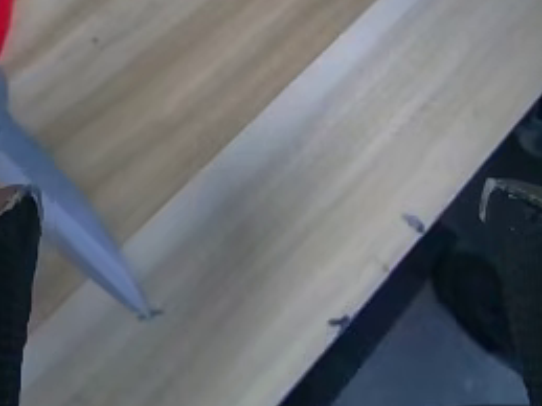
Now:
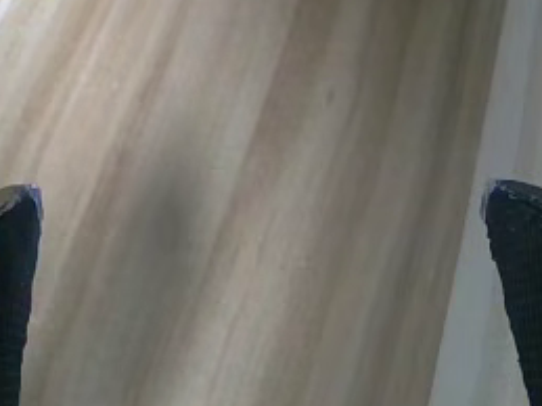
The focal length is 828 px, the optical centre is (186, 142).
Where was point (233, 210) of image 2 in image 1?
out of view
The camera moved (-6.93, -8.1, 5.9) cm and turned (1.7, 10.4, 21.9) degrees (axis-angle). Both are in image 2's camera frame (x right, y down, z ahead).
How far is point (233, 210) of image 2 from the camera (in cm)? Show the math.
Match in image 1: out of view, so can't triangulate
Depth by eye ≈ 20.9 cm
